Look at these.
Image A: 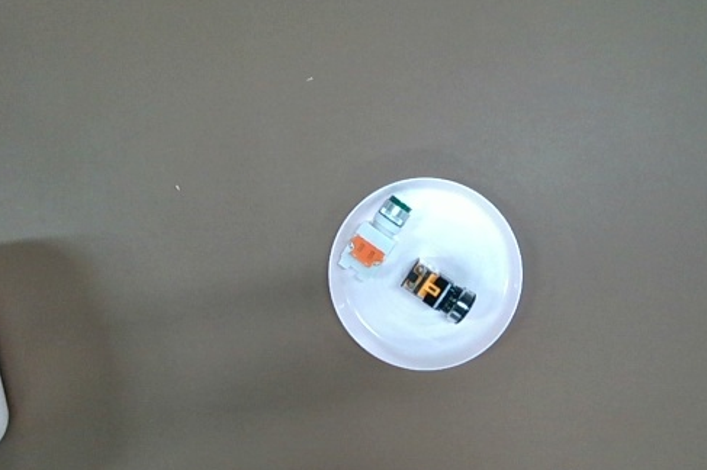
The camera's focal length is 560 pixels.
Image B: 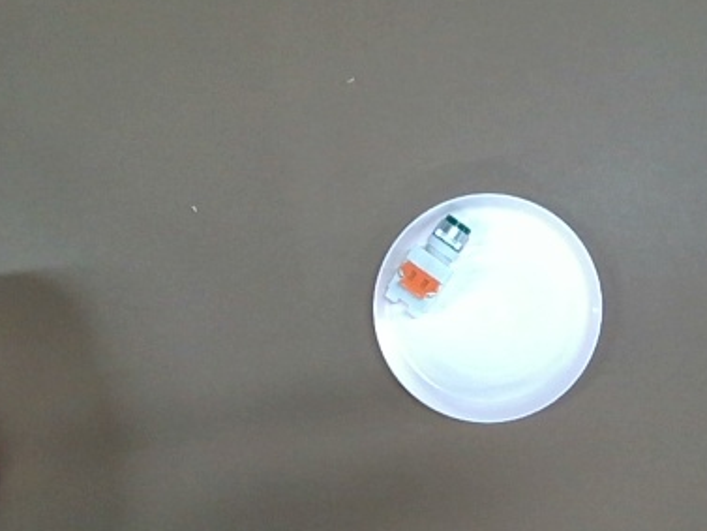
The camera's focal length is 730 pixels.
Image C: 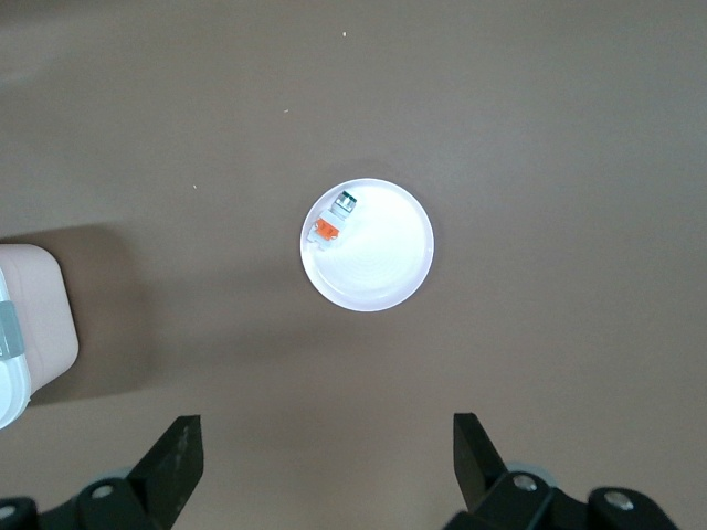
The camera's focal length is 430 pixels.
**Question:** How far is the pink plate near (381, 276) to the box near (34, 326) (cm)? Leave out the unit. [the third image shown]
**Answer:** 45.6

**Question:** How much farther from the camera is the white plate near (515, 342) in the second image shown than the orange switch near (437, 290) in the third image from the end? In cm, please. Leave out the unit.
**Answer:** 8.5

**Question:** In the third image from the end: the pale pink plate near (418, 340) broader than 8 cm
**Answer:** Yes

